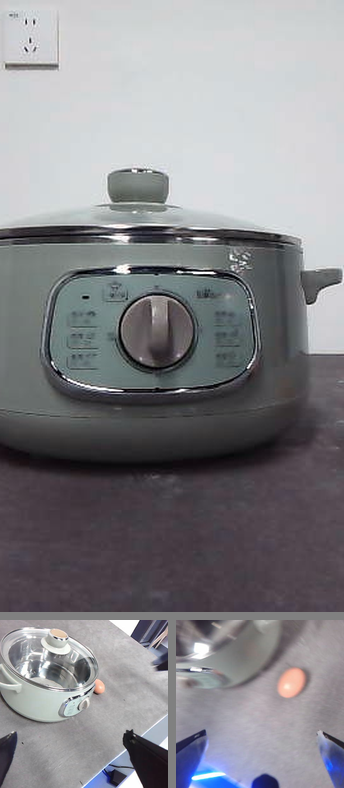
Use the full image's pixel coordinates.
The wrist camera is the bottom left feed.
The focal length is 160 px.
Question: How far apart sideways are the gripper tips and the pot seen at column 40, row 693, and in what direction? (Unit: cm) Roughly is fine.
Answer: Best guess: 6 cm left.

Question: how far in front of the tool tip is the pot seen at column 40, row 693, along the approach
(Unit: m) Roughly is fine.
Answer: About 0.20 m along the axis.

